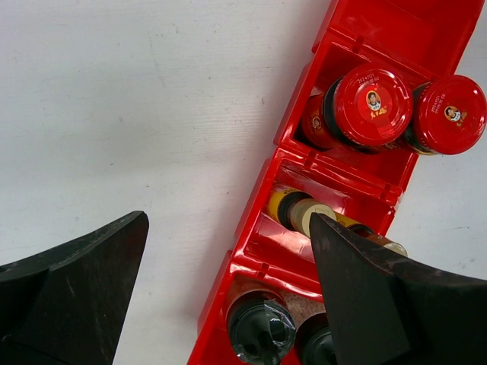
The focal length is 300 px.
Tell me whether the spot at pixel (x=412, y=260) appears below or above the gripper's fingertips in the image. below
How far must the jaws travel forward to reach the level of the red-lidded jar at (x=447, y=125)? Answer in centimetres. 11 cm
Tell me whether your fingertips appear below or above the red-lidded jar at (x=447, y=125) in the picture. below
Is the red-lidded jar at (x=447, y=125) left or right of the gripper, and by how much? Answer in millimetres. 177 mm to the right
